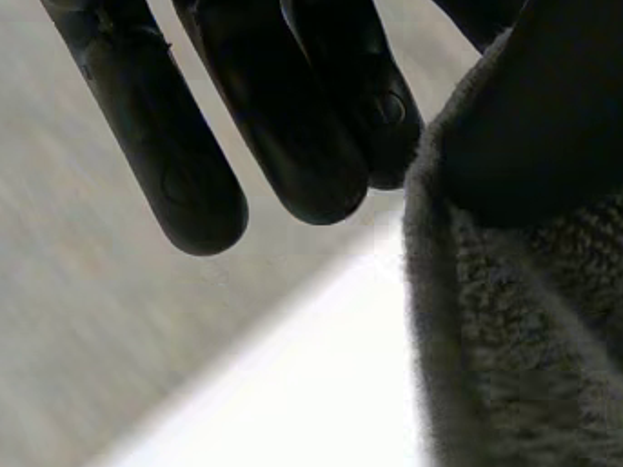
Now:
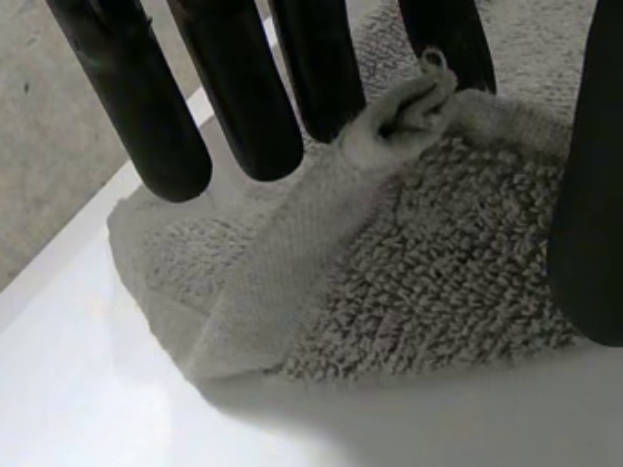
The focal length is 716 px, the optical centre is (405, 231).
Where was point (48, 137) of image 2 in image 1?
[226, 270]
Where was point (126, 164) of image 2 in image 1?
[293, 303]
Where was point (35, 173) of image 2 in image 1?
[209, 304]
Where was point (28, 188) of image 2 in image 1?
[200, 318]
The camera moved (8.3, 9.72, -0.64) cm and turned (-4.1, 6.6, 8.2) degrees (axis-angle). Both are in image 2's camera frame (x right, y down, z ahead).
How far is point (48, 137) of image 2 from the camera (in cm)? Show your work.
In image 1: (226, 270)
Lens distortion: small
Corrected for the turn = (226, 270) rotated by (4.1, -6.6, -8.2) degrees = (140, 251)
Disparity in y = 251 - 137 = 114 px
Pixels from centre = 251 - 231 = 20 px
Depth = (focal length * move down - pixels from centre * move ahead) / disparity = (716 * 9.72 - 20 * (-0.64)) / 114 = (6959.52 - (-12.8)) / 114 = 6972.32 / 114 = 61.2 cm
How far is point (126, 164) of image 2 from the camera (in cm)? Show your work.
In image 1: (293, 303)
Lens distortion: small
Corrected for the turn = (293, 303) rotated by (4.1, -6.6, -8.2) degrees = (216, 274)
Disparity in y = 274 - 164 = 110 px
Pixels from centre = 274 - 231 = 43 px
Depth = (focal length * move down - pixels from centre * move ahead) / disparity = (716 * 9.72 - 43 * (-0.64)) / 110 = (6959.52 - (-27.52)) / 110 = 6987.04 / 110 = 63.5 cm
